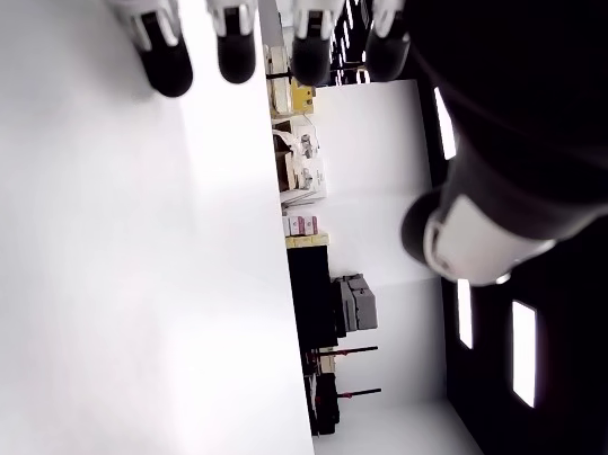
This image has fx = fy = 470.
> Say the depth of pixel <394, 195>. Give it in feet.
14.0
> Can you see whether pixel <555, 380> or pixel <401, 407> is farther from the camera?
pixel <401, 407>
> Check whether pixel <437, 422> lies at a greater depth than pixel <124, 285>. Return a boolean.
true
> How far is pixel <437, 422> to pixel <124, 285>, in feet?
14.2
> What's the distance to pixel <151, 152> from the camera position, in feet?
0.4
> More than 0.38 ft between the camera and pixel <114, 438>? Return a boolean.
false
